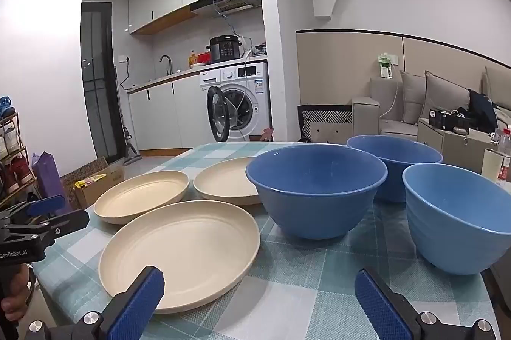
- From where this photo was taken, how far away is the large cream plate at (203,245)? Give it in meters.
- About 0.274 meters
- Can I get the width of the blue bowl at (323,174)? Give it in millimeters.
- About 115 millimeters
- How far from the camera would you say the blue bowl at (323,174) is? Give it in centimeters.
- About 32.8 centimeters
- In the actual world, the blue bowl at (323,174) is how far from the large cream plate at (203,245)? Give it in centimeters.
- About 19.5 centimeters
